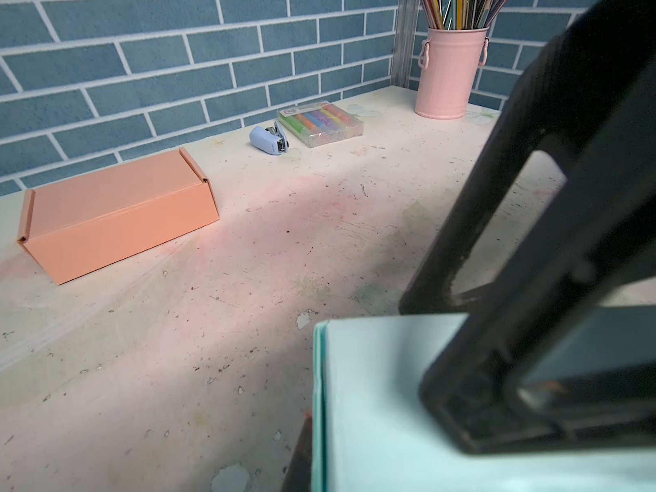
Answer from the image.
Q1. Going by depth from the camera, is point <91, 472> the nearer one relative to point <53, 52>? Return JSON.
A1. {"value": true}

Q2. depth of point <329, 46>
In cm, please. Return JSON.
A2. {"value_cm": 60.5}

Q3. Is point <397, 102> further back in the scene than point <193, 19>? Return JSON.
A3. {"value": true}

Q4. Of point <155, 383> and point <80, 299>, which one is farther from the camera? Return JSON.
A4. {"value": "point <80, 299>"}

